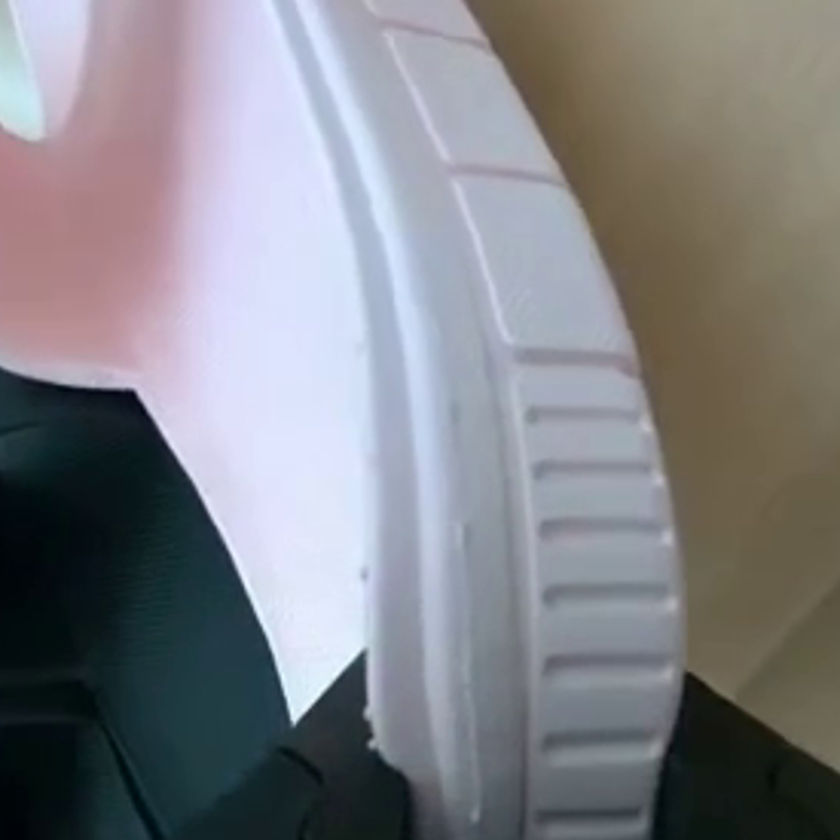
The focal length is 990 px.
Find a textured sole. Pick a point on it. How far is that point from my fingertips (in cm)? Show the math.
Where the fingertips would meet: pixel (493, 660), depth ≈ 10.9 cm
Textured sole: pixel (526, 630), depth ≈ 7.3 cm
Forward = object depth - fingertip depth = 7.3 - 10.9 = -3.6 cm
Right of the fingertips ≈ -0.1 cm
Down from the fingertips ≈ -0.8 cm
Total distance = √(forward² + right² + down²) = √((-3.6)² + (-0.1)² + (-0.8)²) = 3.7 cm
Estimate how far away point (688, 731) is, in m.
0.08
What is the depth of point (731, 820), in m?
0.06
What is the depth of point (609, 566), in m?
0.07
